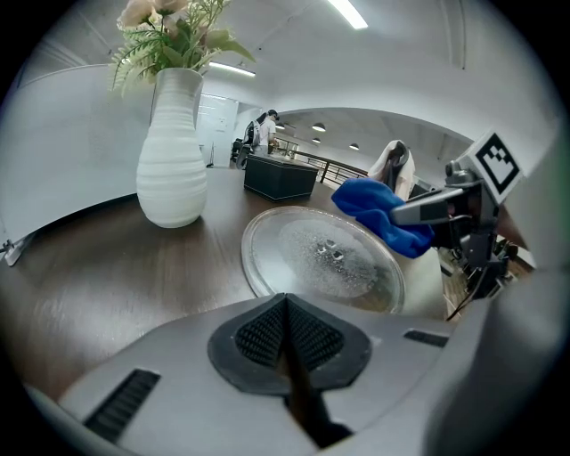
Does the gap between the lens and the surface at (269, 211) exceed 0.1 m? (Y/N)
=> Y.
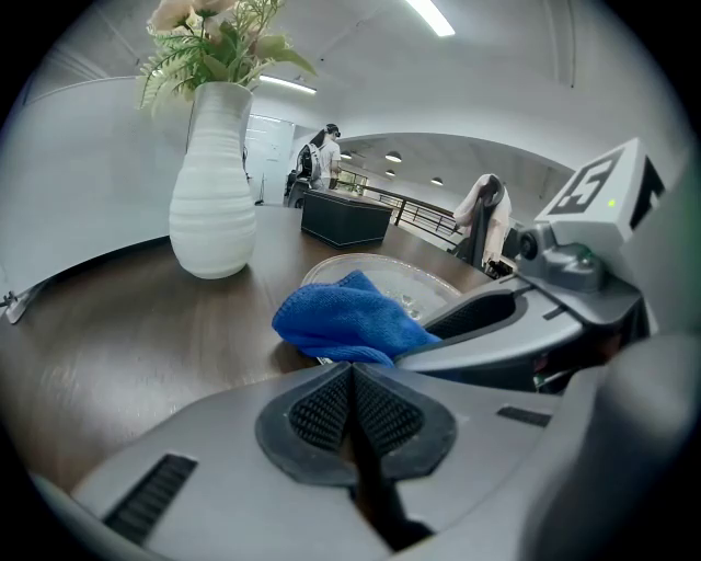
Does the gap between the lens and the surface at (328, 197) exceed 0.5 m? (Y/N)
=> N.
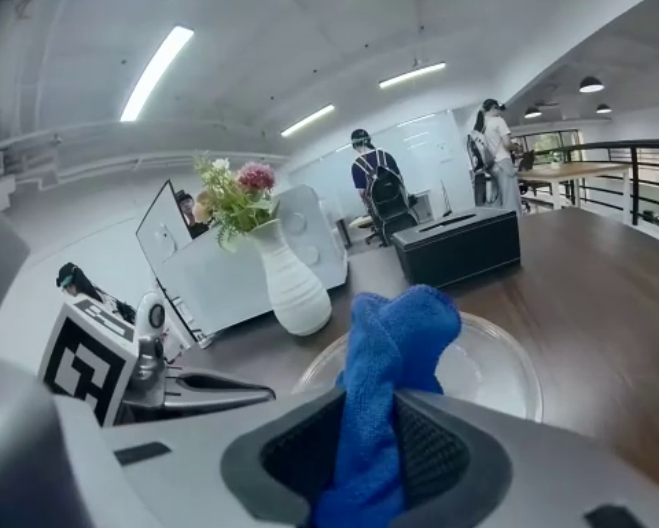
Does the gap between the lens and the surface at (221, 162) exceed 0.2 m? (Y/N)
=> Y.
